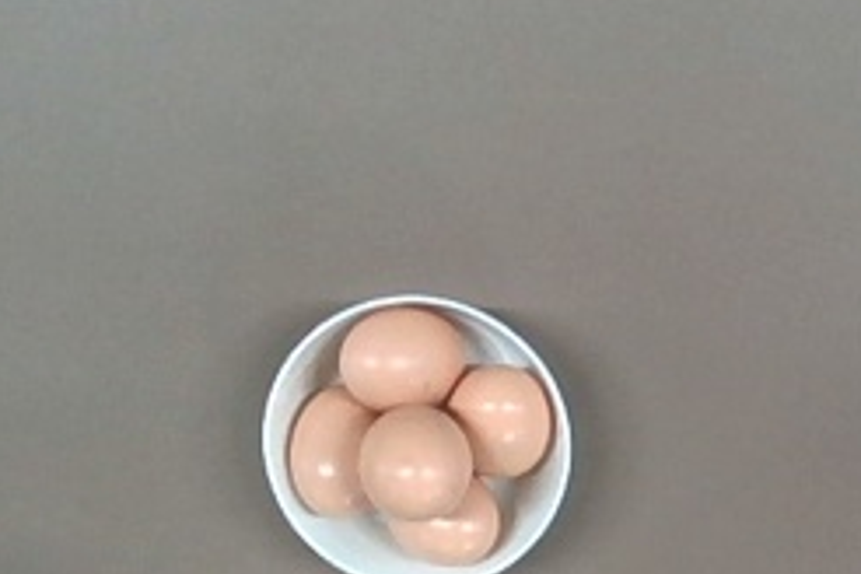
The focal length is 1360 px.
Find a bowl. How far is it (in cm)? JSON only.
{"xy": [355, 544], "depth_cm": 54.9}
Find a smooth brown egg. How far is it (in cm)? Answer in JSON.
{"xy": [330, 428], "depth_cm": 53.3}
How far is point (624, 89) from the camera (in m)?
0.537
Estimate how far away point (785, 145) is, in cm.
54.5
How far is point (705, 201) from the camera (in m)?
0.551
